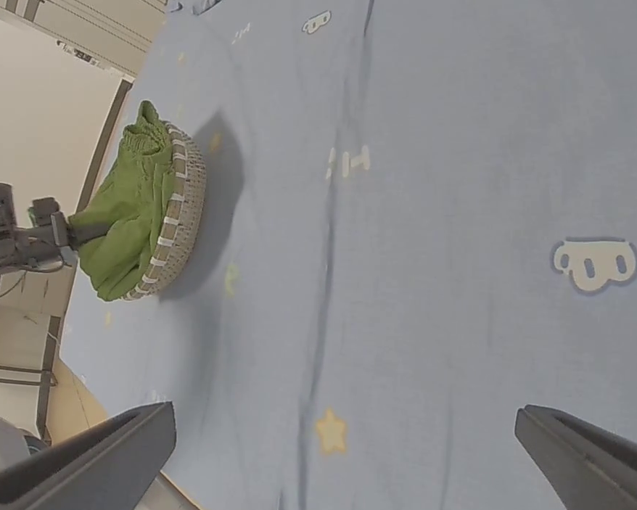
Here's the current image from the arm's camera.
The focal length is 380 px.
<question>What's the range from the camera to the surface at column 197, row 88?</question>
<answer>67.2 cm</answer>
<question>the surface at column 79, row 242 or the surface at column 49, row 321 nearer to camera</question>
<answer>the surface at column 79, row 242</answer>
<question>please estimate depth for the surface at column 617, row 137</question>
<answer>19.4 cm</answer>
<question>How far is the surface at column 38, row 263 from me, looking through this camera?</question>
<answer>44.5 cm</answer>
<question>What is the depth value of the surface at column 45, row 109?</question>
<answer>241.9 cm</answer>
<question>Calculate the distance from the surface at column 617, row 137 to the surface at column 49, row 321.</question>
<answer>371.7 cm</answer>
